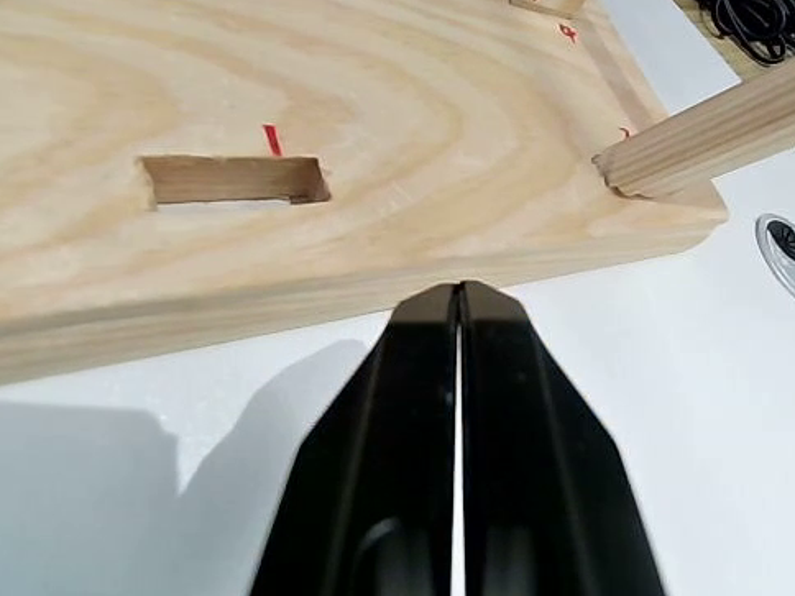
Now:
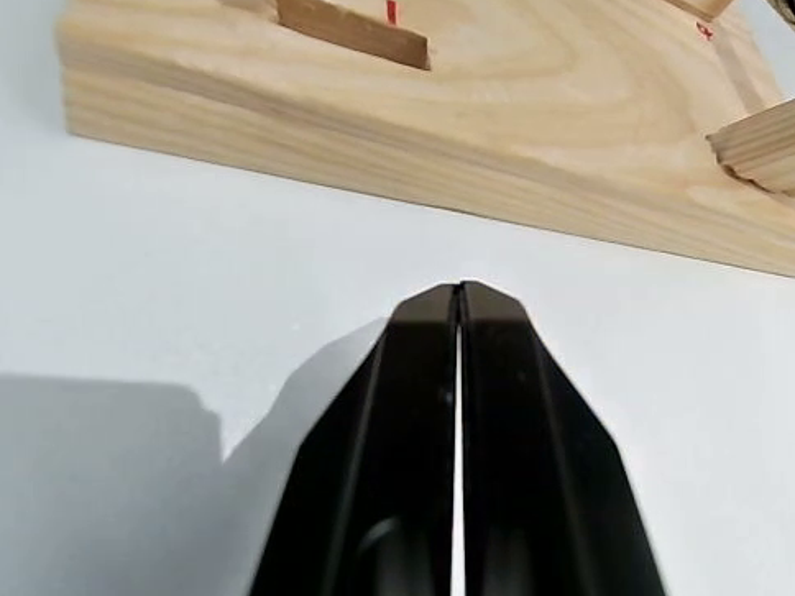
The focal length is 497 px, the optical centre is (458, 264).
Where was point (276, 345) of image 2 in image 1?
[131, 396]
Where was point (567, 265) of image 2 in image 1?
hidden
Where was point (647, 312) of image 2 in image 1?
hidden
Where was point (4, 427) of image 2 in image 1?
out of view
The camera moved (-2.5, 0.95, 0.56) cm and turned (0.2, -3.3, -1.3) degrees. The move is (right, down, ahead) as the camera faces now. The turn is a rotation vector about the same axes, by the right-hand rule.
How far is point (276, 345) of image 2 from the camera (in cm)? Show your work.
In image 1: (131, 396)
Lens distortion: small
Corrected for the turn = (131, 396) rotated by (-0.2, 3.3, 1.3) degrees = (168, 386)
Disparity in x = 168 - 276 = -108 px
Pixels from centre = 168 - 458 = -290 px
Depth = (focal length * move right - pixels from centre * move ahead) / disparity = (497 * (-2.5) - (-290) * 0.56) / (-108) = (-1242.5 - (-162.4)) / (-108) = -1080.1 / (-108) = 10.0 cm
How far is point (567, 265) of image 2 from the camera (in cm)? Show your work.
In image 1: hidden, so can't triangulate
Estimated depth: about 14.6 cm
